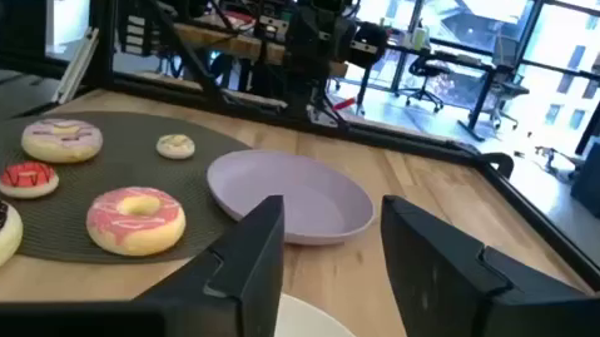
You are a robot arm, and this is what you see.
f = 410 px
Does a 6 in opening suffice to grasp the pink-iced donut at (135, 214) across its width? True or false?
=> True
At what distance from the camera does the pink-iced donut at (135, 214) appear? Tell me briefly.
=> 14.0 in.
